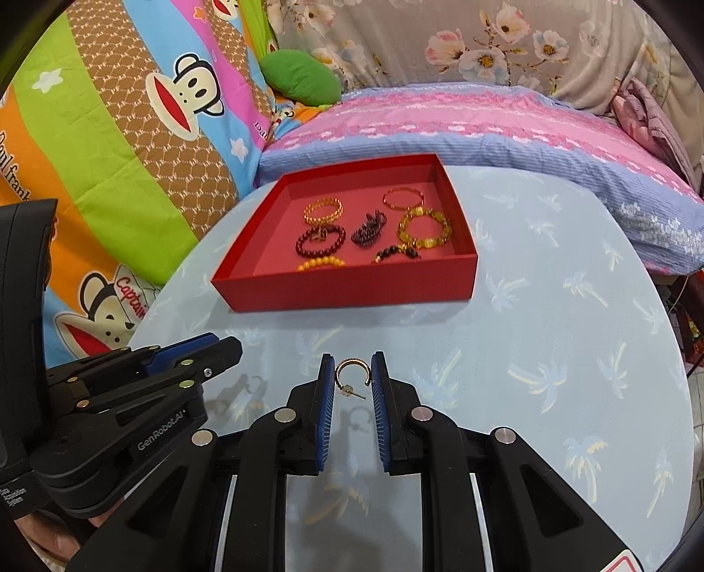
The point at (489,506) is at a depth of 2.0 in.
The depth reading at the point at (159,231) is 13.9 in.
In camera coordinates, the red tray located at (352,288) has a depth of 8.8 in.
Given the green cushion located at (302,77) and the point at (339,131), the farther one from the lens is the green cushion located at (302,77).
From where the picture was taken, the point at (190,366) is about 4.5 in away.
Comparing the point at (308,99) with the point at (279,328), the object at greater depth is the point at (308,99).
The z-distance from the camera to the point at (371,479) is 5.8 in.
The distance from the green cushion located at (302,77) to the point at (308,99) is 3.7 in.
